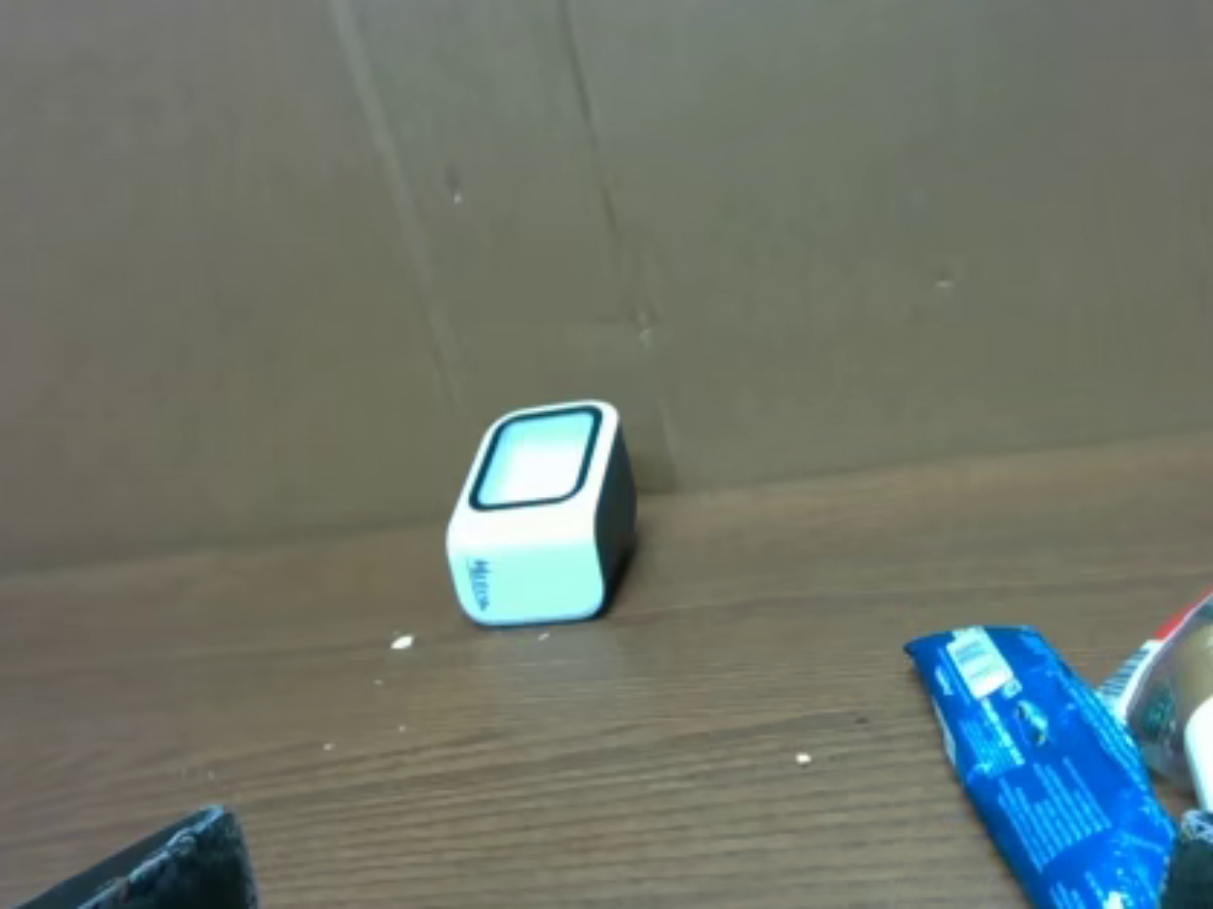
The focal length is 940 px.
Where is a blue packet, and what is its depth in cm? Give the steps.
Location: (1040, 748)
Opposite edges: (1006, 859), (1149, 782)
Apparent size = √((1149 - 1006)² + (859 - 782)²) = 162 px
True size ≈ 5.1 cm
Distance = focal length × true size / apparent size = 940 × 5.1 / 162 = 29.6 cm
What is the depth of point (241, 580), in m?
0.684
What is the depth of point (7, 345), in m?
0.724
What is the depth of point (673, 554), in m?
0.575
